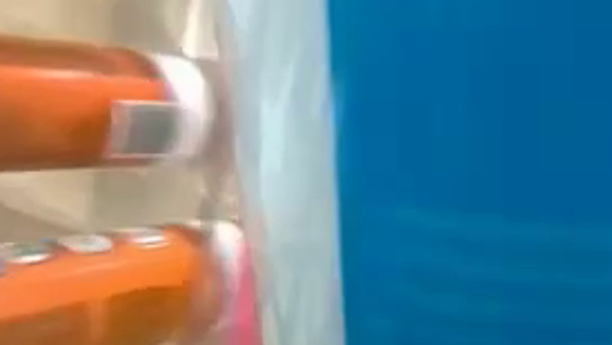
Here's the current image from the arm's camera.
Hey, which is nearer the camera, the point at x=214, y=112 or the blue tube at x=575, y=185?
blue tube at x=575, y=185
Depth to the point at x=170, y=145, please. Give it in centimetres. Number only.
30.6
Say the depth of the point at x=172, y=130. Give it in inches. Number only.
11.9
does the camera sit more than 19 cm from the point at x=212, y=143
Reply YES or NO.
YES
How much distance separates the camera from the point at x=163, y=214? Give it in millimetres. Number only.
368
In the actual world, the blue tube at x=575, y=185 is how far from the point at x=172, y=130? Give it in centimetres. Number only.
26.2
